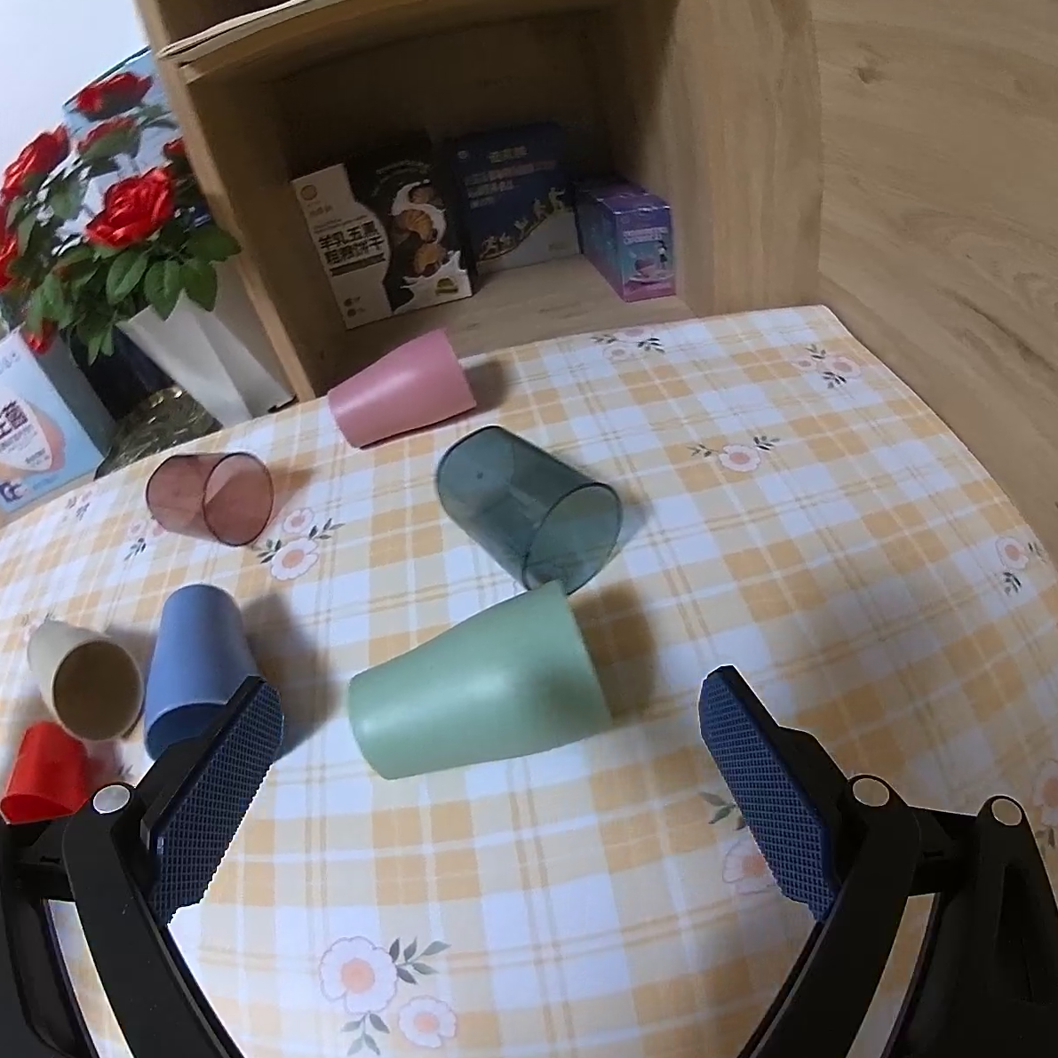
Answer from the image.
1. Suppose the image is mirrored so that its top and bottom trade places. Is the blue cup at (201, 660) then on the left or right side?
Left.
2. With the camera turned upside down around its lens axis, which side of the blue cup at (201, 660) would the green cup at (506, 684) be on, left or right?
Left.
